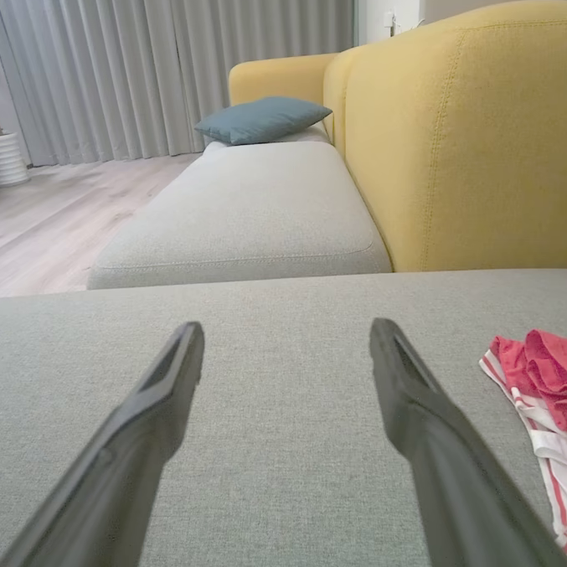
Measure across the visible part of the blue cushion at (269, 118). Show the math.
True size ≈ 50.8 cm
Endpoints: (207, 135), (320, 105)
Size in the image = sqrt((320 - 207)^2 + (135 - 105)^2) = 117 px
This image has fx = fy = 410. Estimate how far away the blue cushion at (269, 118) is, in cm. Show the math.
Depth = focal length * true size / size in the image = 410 * 50.8 / 117 = 178.0 cm
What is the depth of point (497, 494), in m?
0.061
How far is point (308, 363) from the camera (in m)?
0.363
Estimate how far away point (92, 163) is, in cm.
375.8
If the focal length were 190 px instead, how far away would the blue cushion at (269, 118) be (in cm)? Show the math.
Depth = focal length * true size / size in the image = 190 * 50.8 / 117 = 82.5 cm
